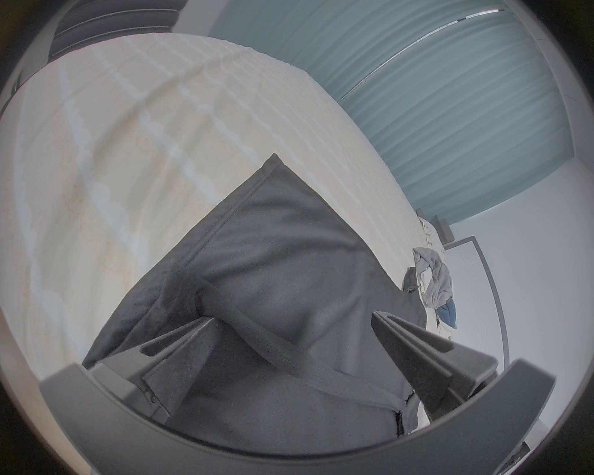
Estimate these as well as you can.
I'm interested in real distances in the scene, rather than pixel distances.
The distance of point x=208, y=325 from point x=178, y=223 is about 3.1 inches.
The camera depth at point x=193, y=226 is 4.4 inches.
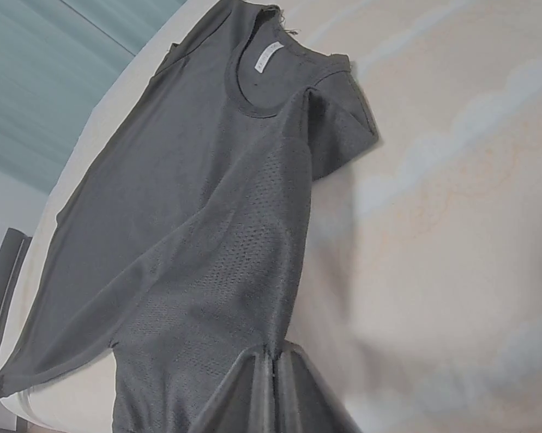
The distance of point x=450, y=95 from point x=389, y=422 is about 5.1 inches.
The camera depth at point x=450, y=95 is 4.1 inches.
